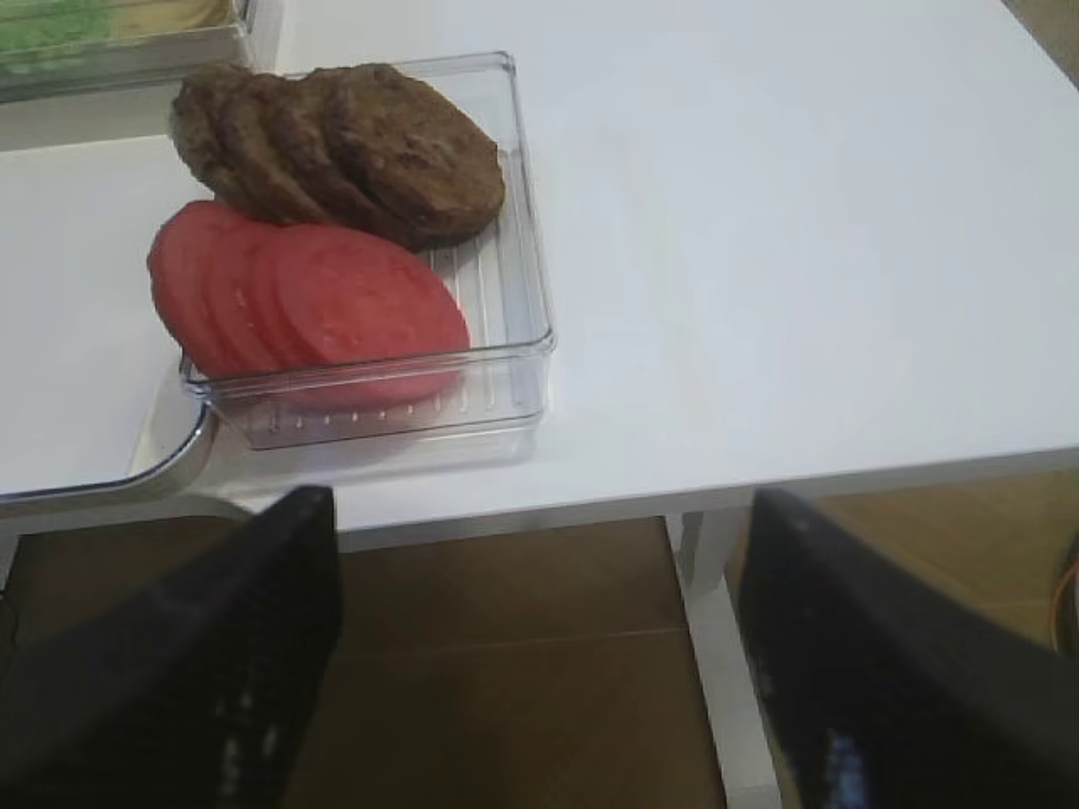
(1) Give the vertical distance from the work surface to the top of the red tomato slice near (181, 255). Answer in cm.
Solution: 7.2
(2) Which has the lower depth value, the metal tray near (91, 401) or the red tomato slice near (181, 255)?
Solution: red tomato slice
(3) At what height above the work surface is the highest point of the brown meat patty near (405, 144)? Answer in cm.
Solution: 6.9
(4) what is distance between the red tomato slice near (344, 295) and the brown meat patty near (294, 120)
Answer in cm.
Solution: 8.6
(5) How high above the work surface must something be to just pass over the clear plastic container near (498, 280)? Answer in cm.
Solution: 5.1
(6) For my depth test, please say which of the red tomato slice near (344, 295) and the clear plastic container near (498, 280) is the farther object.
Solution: clear plastic container
